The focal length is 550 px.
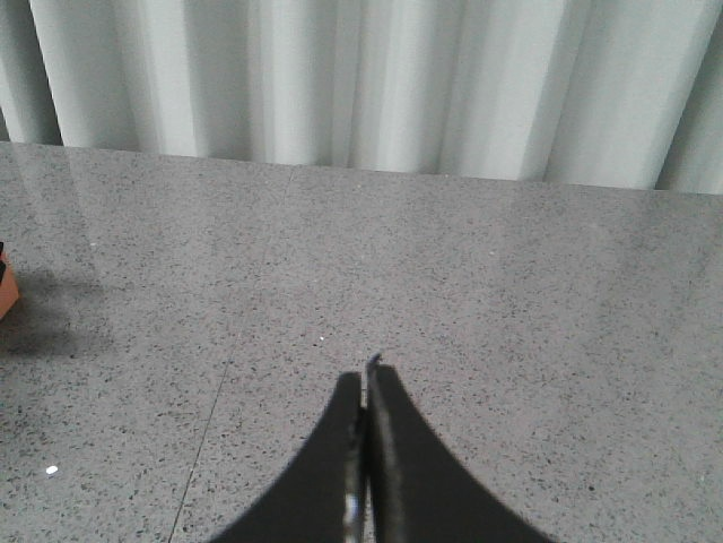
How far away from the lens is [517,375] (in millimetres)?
409

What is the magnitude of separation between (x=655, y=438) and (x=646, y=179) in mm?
412

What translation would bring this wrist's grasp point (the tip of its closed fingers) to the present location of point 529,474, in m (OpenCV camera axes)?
(0.101, 0.100, 0.225)

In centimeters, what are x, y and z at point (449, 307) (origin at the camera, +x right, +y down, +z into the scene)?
(7.7, 4.1, 46.9)

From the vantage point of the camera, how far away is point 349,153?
69.6 centimetres

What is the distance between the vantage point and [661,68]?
0.61 m

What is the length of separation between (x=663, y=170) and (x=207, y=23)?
575 mm

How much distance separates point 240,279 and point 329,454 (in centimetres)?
41.1

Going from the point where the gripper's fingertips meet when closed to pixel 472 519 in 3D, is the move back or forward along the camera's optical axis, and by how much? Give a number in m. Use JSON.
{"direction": "back", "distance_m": 0.052}

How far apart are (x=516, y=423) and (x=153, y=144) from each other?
54.8cm

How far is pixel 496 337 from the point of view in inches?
17.34

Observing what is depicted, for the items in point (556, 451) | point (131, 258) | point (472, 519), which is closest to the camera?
point (472, 519)

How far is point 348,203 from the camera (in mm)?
605

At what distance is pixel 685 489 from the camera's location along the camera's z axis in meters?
0.34

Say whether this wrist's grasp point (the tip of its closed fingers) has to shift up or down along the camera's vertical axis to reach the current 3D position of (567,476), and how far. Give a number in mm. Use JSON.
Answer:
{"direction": "down", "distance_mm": 101}

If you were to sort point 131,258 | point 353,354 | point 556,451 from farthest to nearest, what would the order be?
1. point 131,258
2. point 353,354
3. point 556,451

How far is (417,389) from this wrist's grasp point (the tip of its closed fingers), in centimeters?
28.3

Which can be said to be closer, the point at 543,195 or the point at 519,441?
the point at 519,441

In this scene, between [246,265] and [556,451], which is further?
[246,265]

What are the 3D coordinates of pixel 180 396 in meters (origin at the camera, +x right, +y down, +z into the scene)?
(-0.118, 0.092, 0.372)

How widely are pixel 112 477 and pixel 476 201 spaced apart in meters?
0.45

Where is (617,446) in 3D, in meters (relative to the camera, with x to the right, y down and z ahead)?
(0.168, 0.121, 0.362)

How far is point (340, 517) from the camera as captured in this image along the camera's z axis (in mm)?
66

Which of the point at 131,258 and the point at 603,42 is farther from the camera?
the point at 603,42

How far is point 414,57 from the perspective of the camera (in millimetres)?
606

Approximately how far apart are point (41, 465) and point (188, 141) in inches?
16.84

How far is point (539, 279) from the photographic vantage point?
1.674ft
